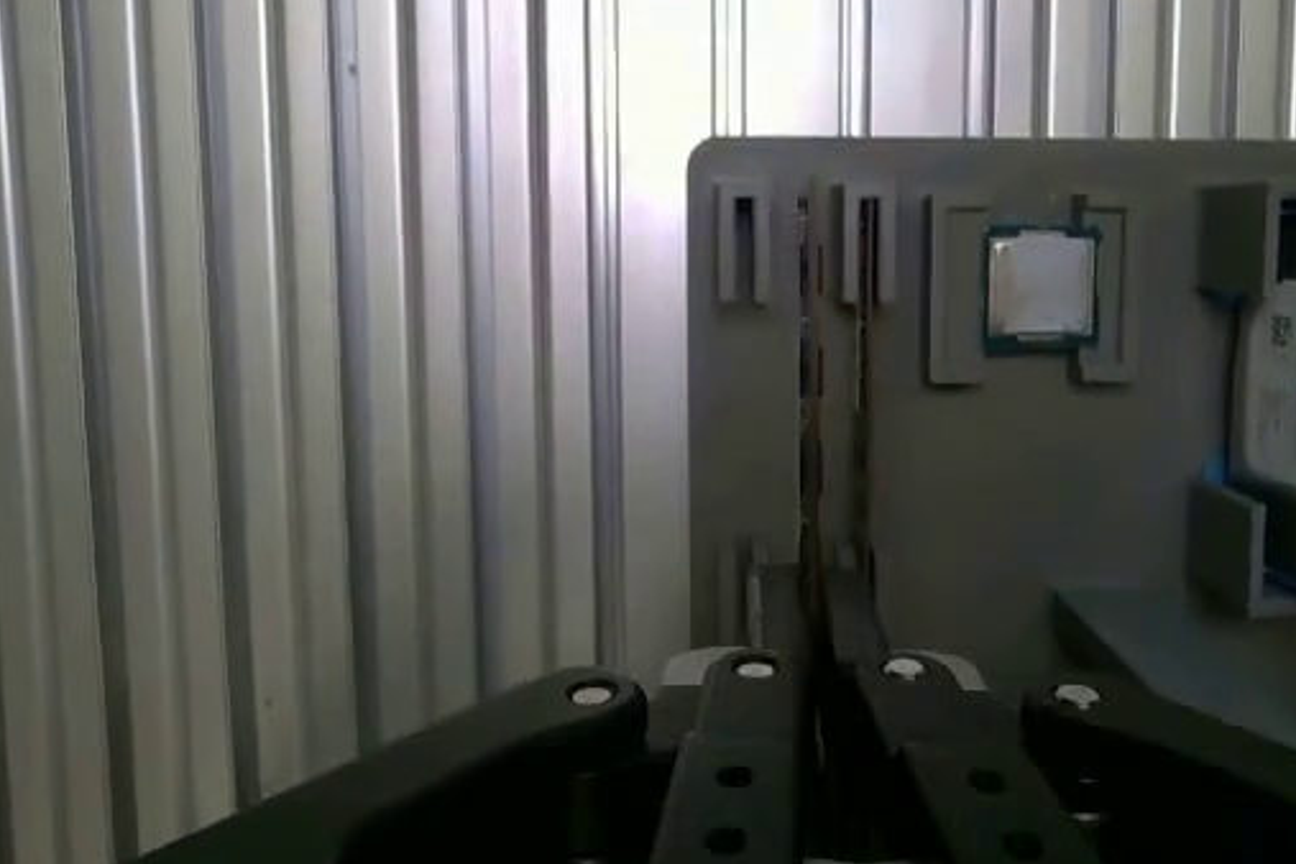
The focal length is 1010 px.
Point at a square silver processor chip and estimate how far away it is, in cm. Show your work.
Location: (1041, 267)
Opposite edges: (1040, 231), (1040, 341)
Size in the image = 341 − 231 = 110 px
Actual size ≈ 3.3 cm
Depth = focal length × actual size / size in the image = 1010 × 3.3 / 110 = 30.3 cm
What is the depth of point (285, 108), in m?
0.30
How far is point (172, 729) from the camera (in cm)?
32.0
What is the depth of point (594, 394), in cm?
31.7
